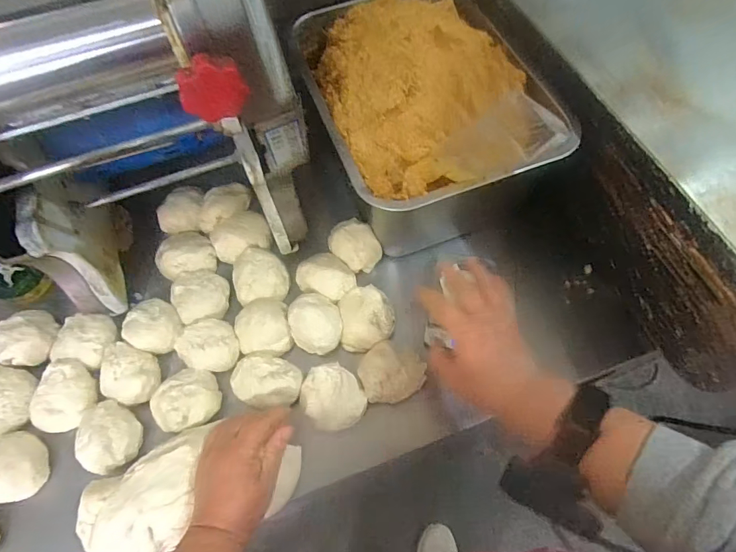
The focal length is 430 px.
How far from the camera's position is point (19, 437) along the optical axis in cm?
45.4

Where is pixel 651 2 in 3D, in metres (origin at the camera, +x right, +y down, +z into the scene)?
(0.354, -0.341, 0.539)

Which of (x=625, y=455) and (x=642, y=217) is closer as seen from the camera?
(x=625, y=455)

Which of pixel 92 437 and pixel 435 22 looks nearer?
pixel 92 437

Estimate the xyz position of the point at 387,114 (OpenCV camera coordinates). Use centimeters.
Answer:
(2.3, -18.7, 49.9)

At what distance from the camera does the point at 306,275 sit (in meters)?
0.53

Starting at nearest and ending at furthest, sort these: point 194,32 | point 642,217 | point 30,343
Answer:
point 194,32
point 642,217
point 30,343

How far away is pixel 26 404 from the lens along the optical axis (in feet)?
1.60

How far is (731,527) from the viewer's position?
0.823ft

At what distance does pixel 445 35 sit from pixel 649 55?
23.9cm

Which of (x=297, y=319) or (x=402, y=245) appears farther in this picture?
(x=402, y=245)

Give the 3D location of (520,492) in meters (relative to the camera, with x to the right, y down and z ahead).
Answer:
(0.121, 0.172, 0.341)

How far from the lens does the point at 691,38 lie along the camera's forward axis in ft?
1.69

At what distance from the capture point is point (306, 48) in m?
0.60

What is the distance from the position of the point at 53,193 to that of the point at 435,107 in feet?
1.46

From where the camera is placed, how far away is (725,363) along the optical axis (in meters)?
0.42

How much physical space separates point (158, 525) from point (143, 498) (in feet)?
0.10

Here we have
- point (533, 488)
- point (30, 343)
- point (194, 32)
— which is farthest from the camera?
point (30, 343)

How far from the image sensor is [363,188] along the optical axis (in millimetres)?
446

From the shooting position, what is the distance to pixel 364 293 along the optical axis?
1.733ft

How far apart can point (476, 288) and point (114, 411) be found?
0.41m

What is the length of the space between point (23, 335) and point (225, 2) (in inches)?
17.55

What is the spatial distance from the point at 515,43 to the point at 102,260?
1.822 feet
